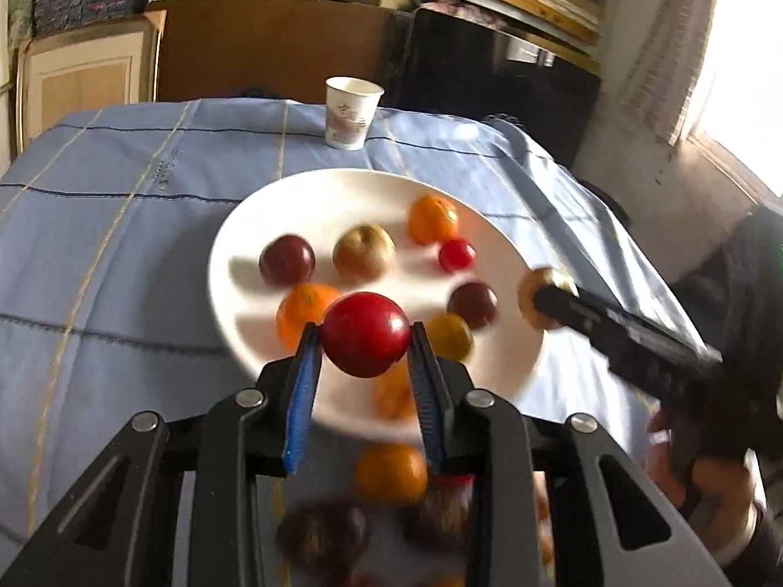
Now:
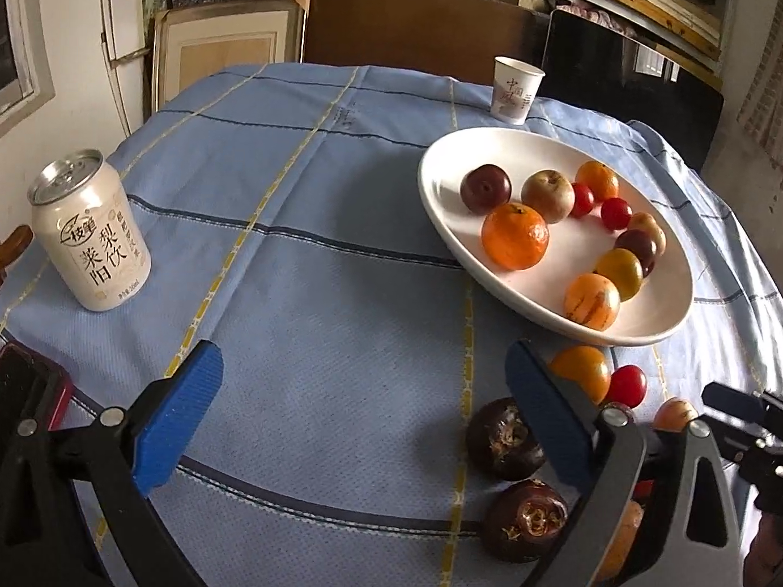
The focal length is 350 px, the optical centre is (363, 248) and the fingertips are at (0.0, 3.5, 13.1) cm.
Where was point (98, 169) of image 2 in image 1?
out of view
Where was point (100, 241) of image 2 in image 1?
out of view
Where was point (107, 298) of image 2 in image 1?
out of view
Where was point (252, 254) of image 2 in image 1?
[72, 364]
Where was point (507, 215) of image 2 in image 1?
[297, 306]
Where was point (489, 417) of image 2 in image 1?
[296, 523]
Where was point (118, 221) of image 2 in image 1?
out of view
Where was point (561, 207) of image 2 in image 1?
[376, 269]
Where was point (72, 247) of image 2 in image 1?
out of view
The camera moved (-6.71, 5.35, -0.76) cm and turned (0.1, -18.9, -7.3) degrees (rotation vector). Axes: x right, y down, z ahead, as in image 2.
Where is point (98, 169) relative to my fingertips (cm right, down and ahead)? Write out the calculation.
Match in image 1: out of view, so can't triangulate
Depth by eye ≈ 14.9 cm
Right of the camera ≈ -14.7 cm
Down from the camera ≈ -4.4 cm
Offset = (right, down, depth) - fingertips = (-14.7, -4.4, 14.9) - (0.0, 3.5, 13.1) = (-14.7, -7.9, 1.8) cm
Between the fingers? no
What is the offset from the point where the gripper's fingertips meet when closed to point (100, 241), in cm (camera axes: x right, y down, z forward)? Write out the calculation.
Match in image 1: out of view, so can't triangulate
Depth by eye ≈ 15.5 cm
Right of the camera ≈ -14.7 cm
Down from the camera ≈ -0.4 cm
Offset = (right, down, depth) - fingertips = (-14.7, -0.4, 15.5) - (0.0, 3.5, 13.1) = (-14.7, -3.9, 2.4) cm
Between the fingers? no
